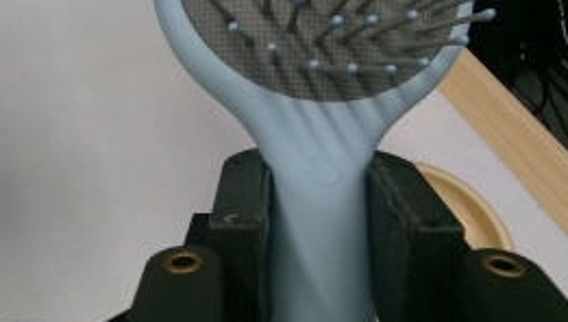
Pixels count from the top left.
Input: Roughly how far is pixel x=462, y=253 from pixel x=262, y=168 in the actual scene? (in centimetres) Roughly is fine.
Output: 4 cm
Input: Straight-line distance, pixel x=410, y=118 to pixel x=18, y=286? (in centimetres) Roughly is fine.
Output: 32 cm
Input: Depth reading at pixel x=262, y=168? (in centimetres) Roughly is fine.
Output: 9 cm
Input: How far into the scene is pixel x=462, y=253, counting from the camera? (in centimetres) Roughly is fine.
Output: 7 cm
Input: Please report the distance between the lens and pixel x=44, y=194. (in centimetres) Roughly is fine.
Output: 30 cm
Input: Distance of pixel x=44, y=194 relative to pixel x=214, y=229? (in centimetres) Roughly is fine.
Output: 27 cm
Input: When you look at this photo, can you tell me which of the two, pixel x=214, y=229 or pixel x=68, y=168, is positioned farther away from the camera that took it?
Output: pixel x=68, y=168
